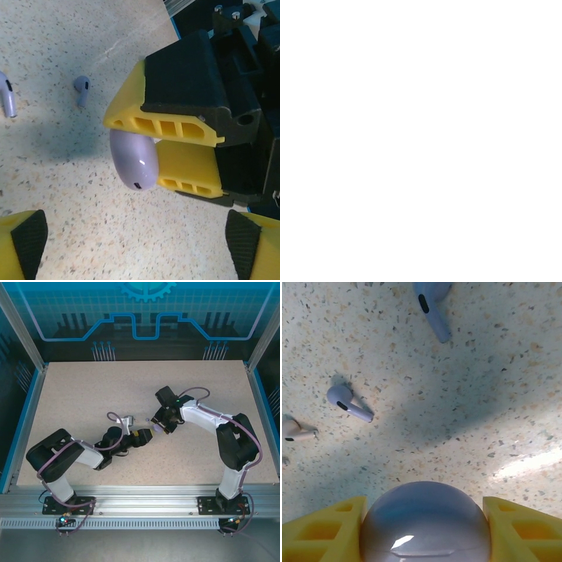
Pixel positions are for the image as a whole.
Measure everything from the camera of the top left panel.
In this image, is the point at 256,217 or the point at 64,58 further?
the point at 64,58

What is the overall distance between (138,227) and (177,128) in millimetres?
145

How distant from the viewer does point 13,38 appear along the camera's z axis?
7.01 inches

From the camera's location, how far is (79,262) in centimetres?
15.6

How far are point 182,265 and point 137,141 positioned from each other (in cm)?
19.6

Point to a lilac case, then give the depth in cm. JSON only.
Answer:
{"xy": [134, 158], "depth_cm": 12.4}

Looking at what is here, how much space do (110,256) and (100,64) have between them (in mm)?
202

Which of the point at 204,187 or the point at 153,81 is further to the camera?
the point at 204,187

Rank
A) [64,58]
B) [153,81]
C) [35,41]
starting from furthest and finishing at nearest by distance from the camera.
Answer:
[64,58] → [35,41] → [153,81]

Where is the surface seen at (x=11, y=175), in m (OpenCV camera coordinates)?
(-0.079, 0.022, 0.139)

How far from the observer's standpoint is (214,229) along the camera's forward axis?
364 millimetres

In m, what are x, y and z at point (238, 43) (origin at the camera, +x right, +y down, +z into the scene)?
(0.050, -0.049, 0.118)

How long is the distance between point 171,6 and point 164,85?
0.722 m

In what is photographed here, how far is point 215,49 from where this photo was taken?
11.9 cm

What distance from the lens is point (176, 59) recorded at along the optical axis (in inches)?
4.33

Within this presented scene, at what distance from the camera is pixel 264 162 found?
0.111 meters

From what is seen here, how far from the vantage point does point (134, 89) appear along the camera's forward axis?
109 mm

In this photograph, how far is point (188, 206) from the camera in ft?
1.054
